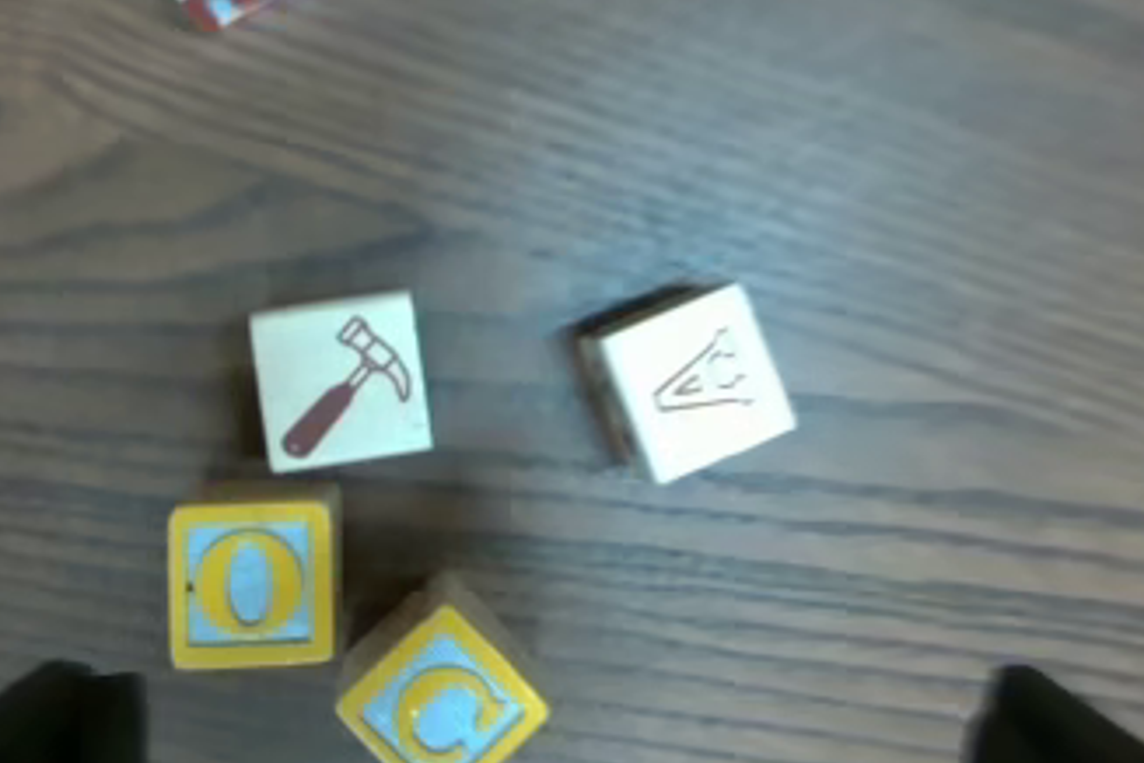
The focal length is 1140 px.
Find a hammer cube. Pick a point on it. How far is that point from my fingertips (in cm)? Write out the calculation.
Where the fingertips would meet: pixel (502, 731), depth ≈ 9.5 cm
Hammer cube: pixel (337, 348), depth ≈ 21.0 cm
Forward = object depth - fingertip depth = 21.0 - 9.5 = 11.5 cm
Right of the fingertips ≈ -3.2 cm
Down from the fingertips ≈ -3.0 cm
Total distance = sqrt(forward^2 + right^2 + down^2) = sqrt(11.5^2 + (-3.2)^2 + (-3.0)^2) = 12.3 cm
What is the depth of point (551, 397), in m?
0.243
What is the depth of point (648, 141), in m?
0.245
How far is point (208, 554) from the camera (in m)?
0.208
